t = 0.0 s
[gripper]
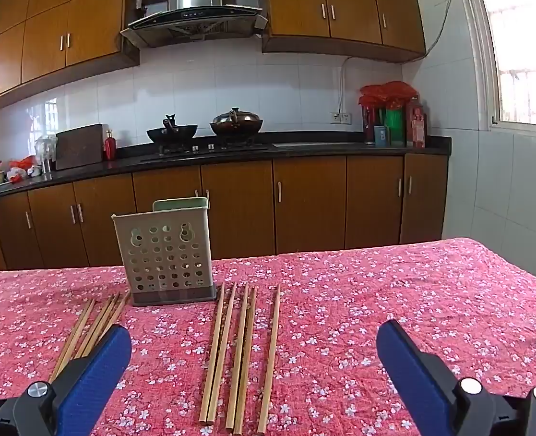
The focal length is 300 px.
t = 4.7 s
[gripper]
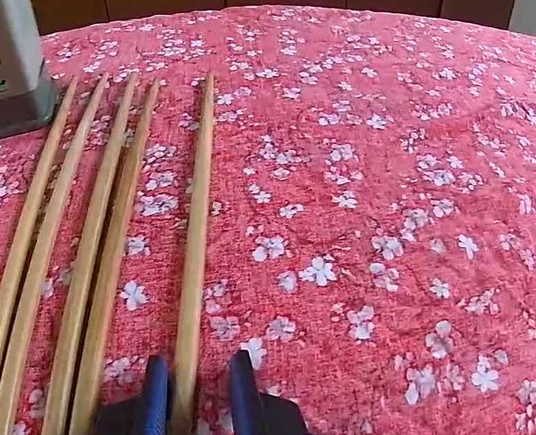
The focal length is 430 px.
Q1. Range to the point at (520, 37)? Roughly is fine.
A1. 38 cm

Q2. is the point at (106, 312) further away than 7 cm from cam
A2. yes

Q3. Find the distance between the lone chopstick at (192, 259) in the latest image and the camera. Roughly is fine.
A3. 15 cm

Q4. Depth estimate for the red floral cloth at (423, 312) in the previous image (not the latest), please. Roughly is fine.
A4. 36 cm

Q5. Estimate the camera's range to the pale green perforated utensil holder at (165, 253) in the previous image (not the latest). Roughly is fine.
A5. 39 cm

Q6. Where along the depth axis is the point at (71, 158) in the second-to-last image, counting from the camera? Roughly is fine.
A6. 184 cm

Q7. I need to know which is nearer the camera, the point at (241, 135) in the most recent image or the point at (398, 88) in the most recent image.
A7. the point at (241, 135) in the most recent image

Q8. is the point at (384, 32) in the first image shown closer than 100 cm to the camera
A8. no

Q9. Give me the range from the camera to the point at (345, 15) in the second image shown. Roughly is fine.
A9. 34 cm

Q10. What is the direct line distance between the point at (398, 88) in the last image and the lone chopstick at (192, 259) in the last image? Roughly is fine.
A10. 18 cm

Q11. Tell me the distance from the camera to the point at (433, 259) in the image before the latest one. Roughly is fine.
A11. 53 cm

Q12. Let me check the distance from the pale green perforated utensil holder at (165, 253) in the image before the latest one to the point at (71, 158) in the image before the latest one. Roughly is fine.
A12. 203 cm

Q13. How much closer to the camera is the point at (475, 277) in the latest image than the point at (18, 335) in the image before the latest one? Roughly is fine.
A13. 14 cm

